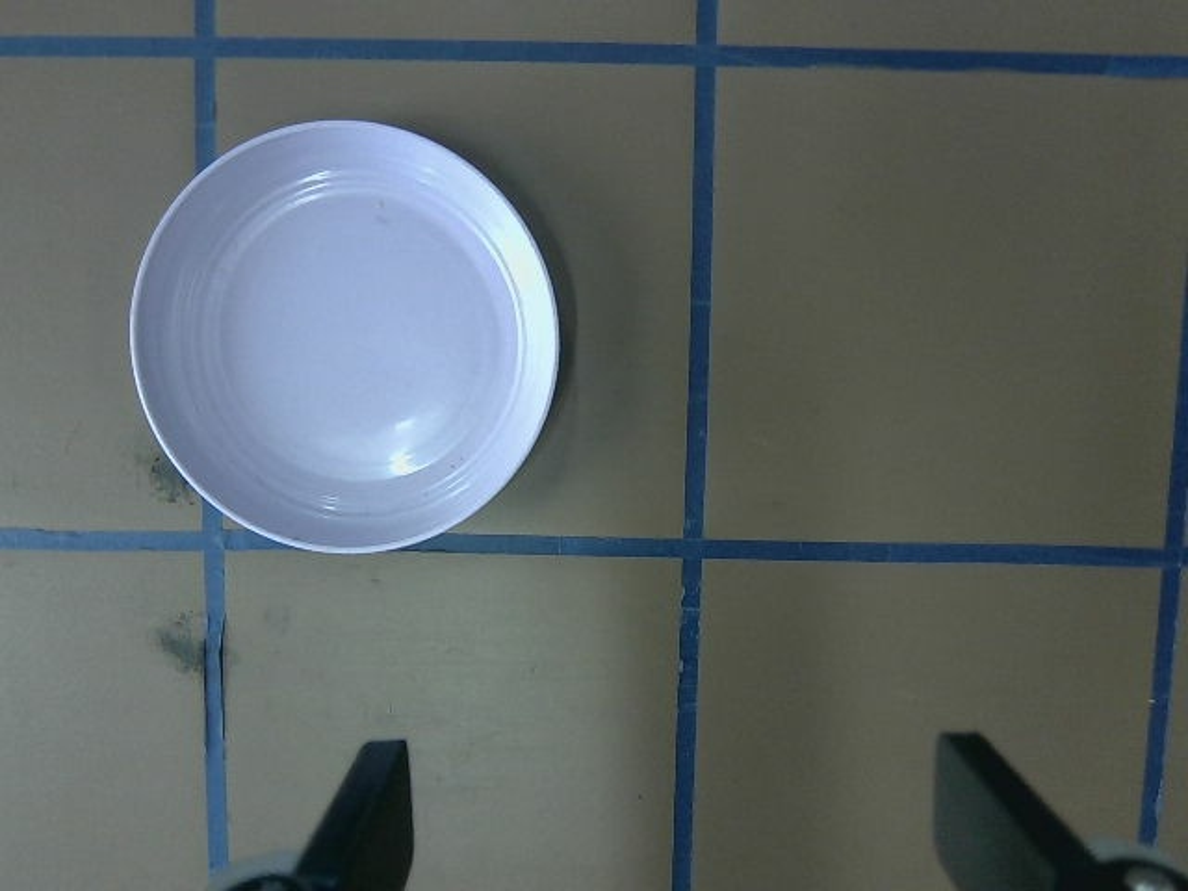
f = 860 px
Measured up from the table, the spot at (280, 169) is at 0.018 meters.
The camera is 0.425 meters above the table.
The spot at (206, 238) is 0.018 meters above the table.
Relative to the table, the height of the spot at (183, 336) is 0.016 meters.
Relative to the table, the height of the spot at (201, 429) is 0.016 meters.
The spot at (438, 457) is 0.000 meters above the table.
